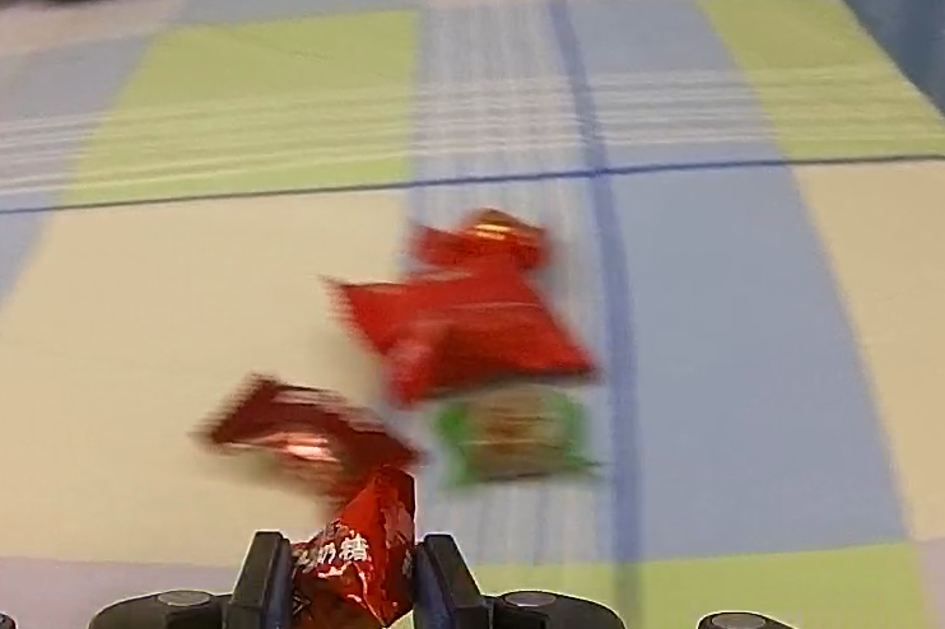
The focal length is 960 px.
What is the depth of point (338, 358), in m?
0.29
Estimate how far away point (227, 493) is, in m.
0.26
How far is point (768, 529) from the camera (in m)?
0.22
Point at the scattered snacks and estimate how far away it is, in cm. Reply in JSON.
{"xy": [457, 329], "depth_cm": 25.8}
